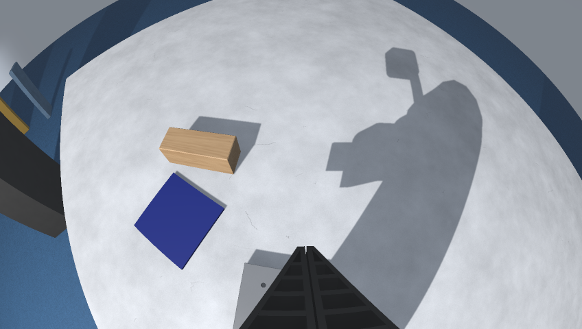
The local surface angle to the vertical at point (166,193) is 90°.
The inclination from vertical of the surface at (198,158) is 1°.
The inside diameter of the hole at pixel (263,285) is 0.4 cm.
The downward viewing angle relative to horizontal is 62°.
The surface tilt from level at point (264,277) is 0°.
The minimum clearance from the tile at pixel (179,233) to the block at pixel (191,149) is 1.2 cm.
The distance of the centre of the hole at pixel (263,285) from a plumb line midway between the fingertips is 3.7 cm.
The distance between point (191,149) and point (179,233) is 8.3 cm.
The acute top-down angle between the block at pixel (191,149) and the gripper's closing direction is 10°.
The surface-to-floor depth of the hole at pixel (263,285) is 0.8 cm.
